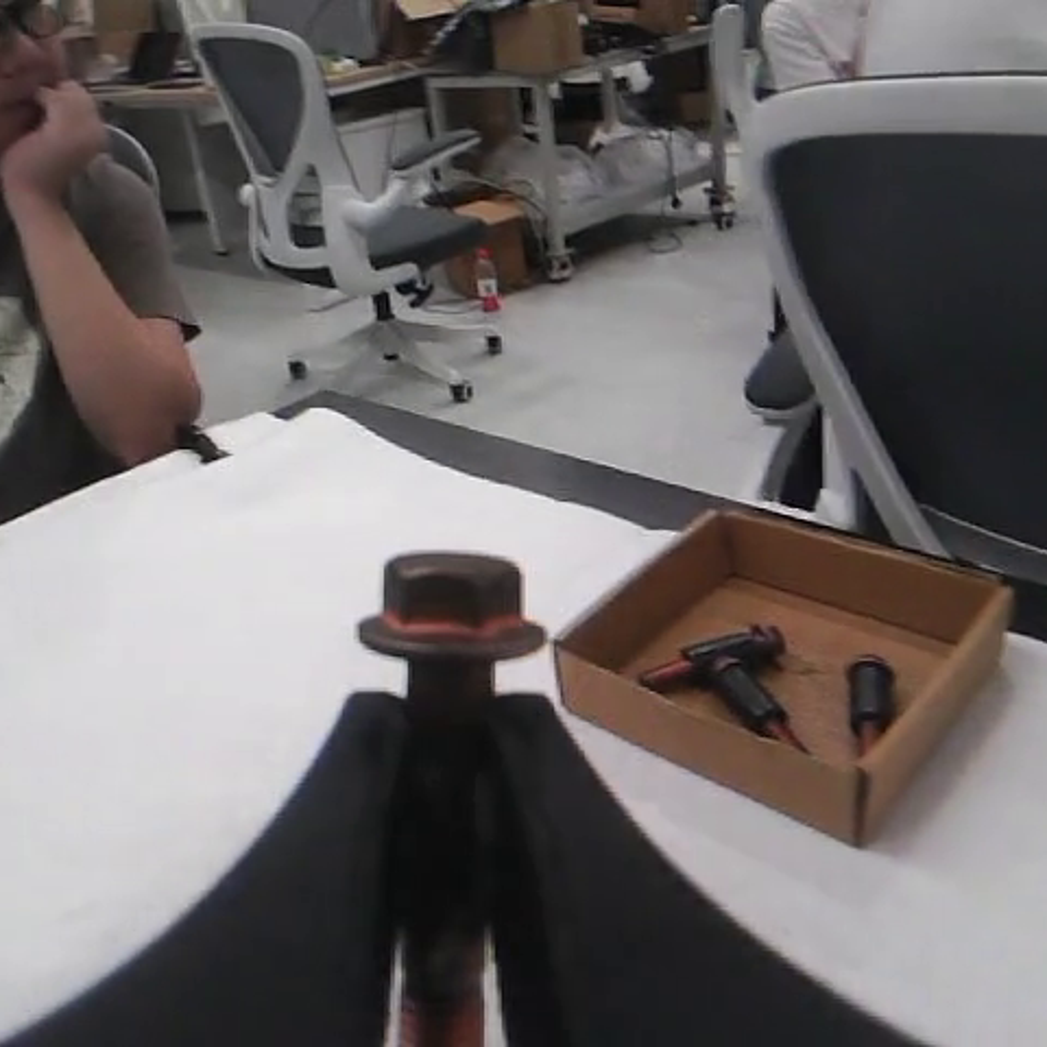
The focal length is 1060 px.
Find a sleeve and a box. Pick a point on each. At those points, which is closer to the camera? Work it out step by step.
Sleeve: pixel (123, 217), depth ≈ 92.4 cm
Box: pixel (845, 598), depth ≈ 56.7 cm
Compare the depths: 56.7 < 92.4
Closer to the camera: box
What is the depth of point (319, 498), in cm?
77.4
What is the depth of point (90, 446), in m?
0.942
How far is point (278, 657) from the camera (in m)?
0.602
